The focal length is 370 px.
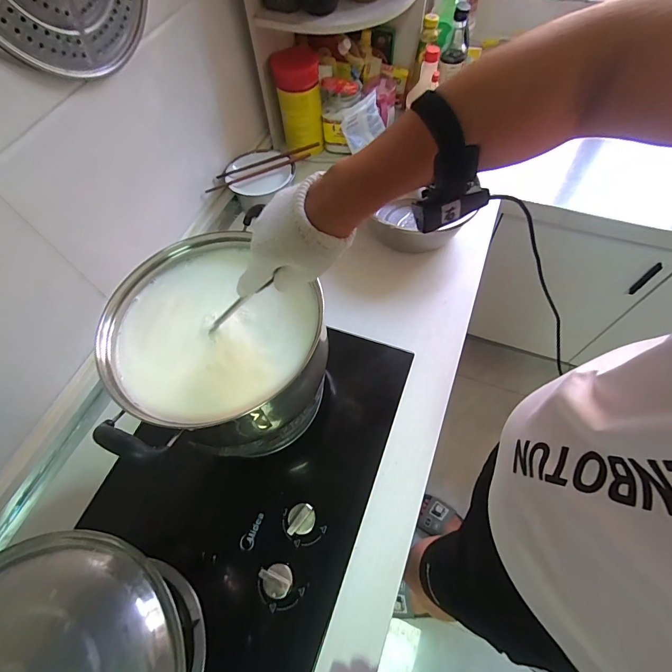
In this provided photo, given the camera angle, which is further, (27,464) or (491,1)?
(491,1)

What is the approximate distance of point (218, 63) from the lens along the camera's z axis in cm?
78.7

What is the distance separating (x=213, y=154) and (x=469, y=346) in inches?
45.59

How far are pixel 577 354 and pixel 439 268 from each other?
790 mm

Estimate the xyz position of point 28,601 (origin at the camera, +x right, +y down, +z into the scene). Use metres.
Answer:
(-0.313, 0.270, 0.376)

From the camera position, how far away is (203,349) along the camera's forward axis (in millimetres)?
475

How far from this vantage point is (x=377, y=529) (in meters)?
0.553

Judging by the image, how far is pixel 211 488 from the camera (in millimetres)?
722

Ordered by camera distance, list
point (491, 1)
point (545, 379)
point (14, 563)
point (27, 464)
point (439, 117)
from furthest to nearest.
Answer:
point (545, 379), point (491, 1), point (27, 464), point (14, 563), point (439, 117)

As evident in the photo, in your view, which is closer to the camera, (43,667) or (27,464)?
(43,667)

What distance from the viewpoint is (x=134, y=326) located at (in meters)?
0.489

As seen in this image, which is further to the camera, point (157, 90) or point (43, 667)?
point (157, 90)

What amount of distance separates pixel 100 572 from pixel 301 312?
0.366 metres

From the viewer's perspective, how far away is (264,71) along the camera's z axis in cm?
79.5

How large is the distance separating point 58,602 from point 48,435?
0.996 ft

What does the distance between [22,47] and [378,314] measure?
613 mm

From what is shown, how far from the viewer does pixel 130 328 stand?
487mm

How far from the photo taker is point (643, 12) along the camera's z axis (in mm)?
246

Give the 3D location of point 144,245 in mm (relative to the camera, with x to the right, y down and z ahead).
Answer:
(-396, -187, 766)

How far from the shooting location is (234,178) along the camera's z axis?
0.809 meters

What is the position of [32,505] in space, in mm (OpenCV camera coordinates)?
(-495, 277, 604)

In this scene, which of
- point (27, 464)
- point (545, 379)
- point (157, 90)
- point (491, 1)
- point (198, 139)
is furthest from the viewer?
point (545, 379)

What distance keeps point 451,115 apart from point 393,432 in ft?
1.516
